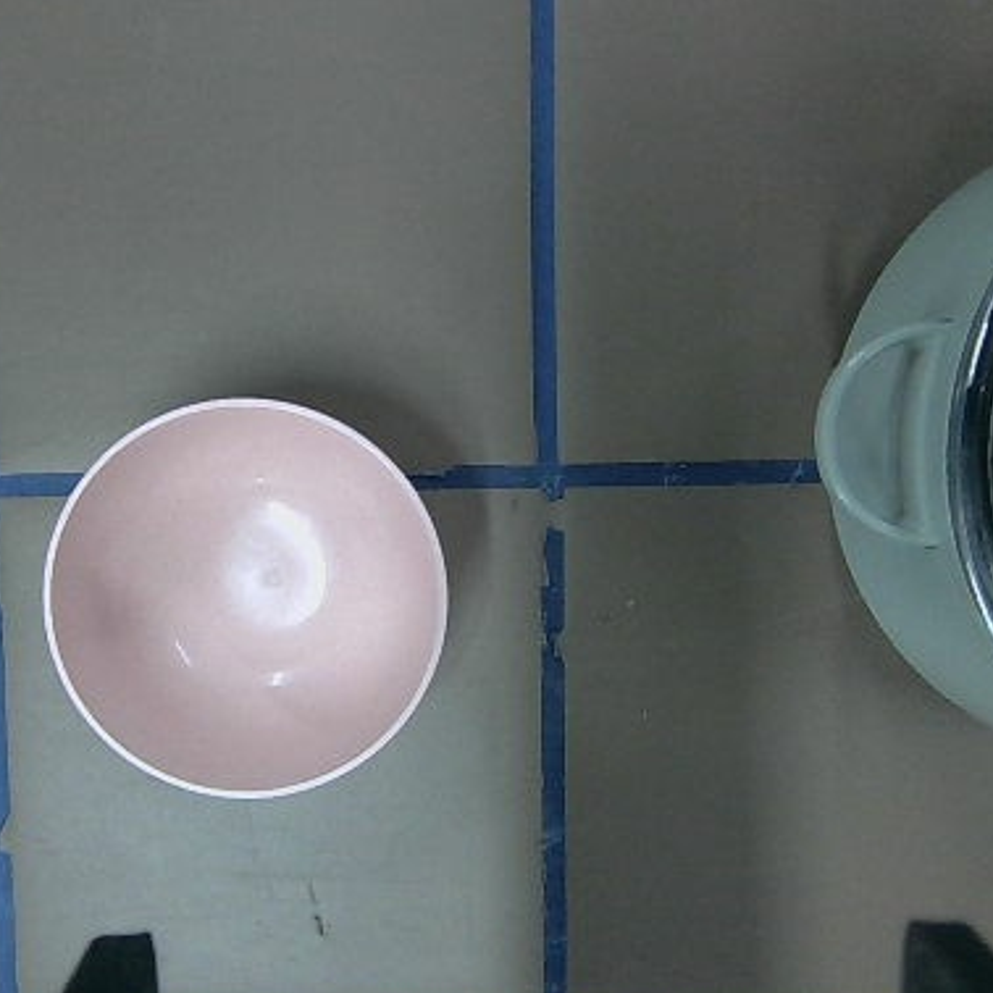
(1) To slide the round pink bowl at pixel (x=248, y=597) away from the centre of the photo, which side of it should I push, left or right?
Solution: right
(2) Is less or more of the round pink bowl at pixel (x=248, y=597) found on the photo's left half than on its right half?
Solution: more
